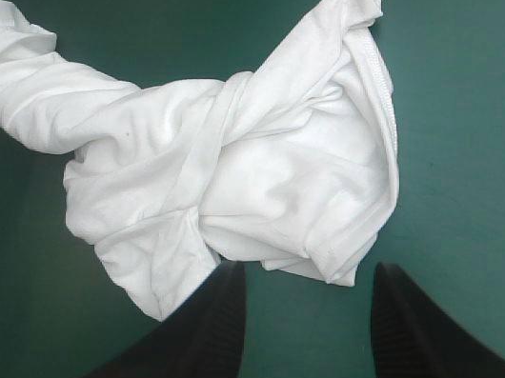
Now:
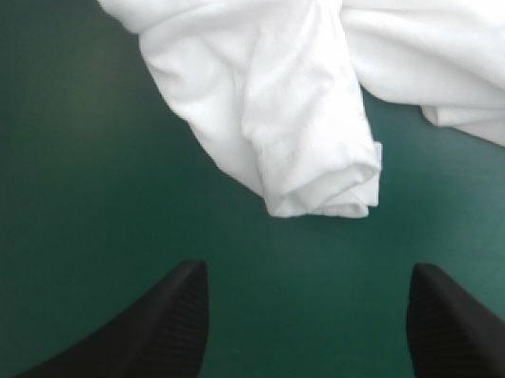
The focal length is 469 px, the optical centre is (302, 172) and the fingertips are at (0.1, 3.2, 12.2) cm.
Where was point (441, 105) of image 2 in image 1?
[264, 259]
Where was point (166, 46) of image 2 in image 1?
[108, 248]
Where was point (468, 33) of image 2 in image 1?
[258, 225]
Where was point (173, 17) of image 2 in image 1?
[110, 235]
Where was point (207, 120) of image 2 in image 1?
[134, 285]
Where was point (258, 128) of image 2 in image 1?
[159, 286]
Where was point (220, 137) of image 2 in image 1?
[142, 294]
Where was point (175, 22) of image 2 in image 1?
[112, 237]
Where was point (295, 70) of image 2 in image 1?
[176, 254]
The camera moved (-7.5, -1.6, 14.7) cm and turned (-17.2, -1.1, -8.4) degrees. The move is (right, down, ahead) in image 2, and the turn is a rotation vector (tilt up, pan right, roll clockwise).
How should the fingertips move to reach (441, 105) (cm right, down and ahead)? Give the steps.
In image 1: (264, 259)
Lens distortion: small
With the camera's turn undone = (264, 259) rotated by (17.2, 1.1, 8.4) degrees = (272, 112)
Shift in x = 272 - 441 = -169 px
Pixels from centre = 272 - 302 = -30 px
Depth = (focal length * move right - pixels from centre * move ahead) / shift = (469 * (-7.5) - (-30) * 14.7) / (-169) = (-3517.5 - (-441)) / (-169) = -3076.5 / (-169) = 18.2 cm
Right of the camera = (x - centre x) * depth / focal length = (441 - 302) * 18.2 / 469 = 5.4 cm
Down from the camera = (y - centre y) * depth / focal length = (105 - 172) * 18.2 / 469 = -2.6 cm
From the fingertips = (right, down, depth) - fingertips = (5.4, -2.6, 18.2) - (0.1, 3.2, 12.2) = (5.3, -5.8, 6.0) cm
Is that point where the fingertips would close? no
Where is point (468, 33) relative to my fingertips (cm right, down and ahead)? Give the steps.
In image 1: (258, 225)
Lens distortion: small
With the camera's turn undone = (258, 225) rotated by (17.2, 1.1, 8.4) degrees = (270, 77)
Shift in x = 270 - 468 = -198 px
Pixels from centre = 270 - 302 = -32 px
Depth = (focal length * move right - pixels from centre * move ahead) / shift = (469 * (-7.5) - (-32) * 14.7) / (-198) = (-3517.5 - (-470.4)) / (-198) = -3047.1 / (-198) = 15.4 cm
Right of the camera = (x - centre x) * depth / focal length = (468 - 302) * 15.4 / 469 = 5.5 cm
Down from the camera = (y - centre y) * depth / focal length = (33 - 172) * 15.4 / 469 = -4.6 cm
From the fingertips = (right, down, depth) - fingertips = (5.5, -4.6, 15.4) - (0.1, 3.2, 12.2) = (5.4, -7.8, 3.2) cm
Is that point where the fingertips would close? no
